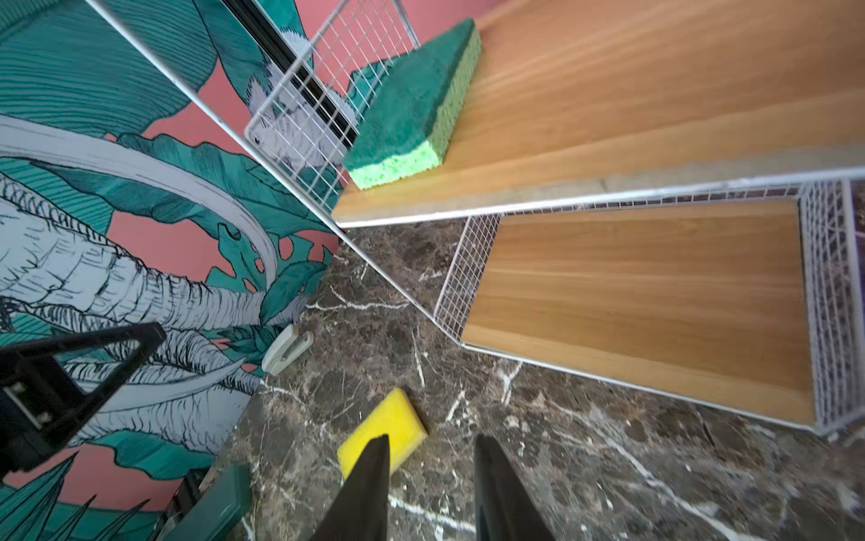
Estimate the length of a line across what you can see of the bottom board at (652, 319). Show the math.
Real size: about 18.9 cm
Edges: (637, 384), (679, 206)
Apparent size = sqrt((679 - 637)^2 + (384 - 206)^2) = 183 px
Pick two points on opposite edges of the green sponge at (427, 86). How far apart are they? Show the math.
Real size: about 12.3 cm
Edges: (382, 183), (458, 24)
Apparent size = sqrt((458 - 382)^2 + (183 - 24)^2) = 176 px
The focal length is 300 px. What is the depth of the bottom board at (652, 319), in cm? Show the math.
Depth = focal length * real size / apparent size = 300 * 18.9 / 183 = 31.0 cm
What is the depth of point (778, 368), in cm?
23.2
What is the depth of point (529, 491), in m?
0.29
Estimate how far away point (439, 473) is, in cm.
34.2
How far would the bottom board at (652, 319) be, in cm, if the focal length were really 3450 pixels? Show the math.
Depth = focal length * real size / apparent size = 3450 * 18.9 / 183 = 356.3 cm
